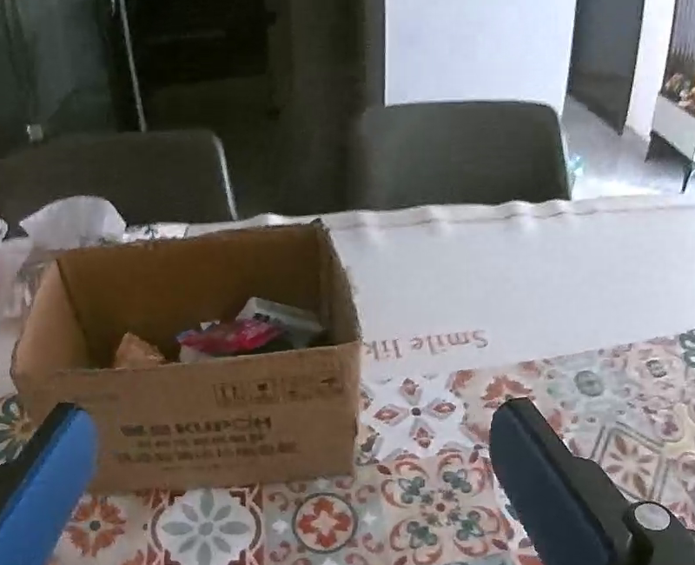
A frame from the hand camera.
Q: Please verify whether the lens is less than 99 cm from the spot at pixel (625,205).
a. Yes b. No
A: a
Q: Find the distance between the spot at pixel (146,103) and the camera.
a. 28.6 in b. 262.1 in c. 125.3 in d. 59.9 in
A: d
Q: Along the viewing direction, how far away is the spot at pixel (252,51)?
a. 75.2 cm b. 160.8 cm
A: b
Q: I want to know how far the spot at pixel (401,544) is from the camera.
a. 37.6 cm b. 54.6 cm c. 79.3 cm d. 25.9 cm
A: a
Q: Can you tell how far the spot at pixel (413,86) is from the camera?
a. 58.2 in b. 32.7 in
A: a
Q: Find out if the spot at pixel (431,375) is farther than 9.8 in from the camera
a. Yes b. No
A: a
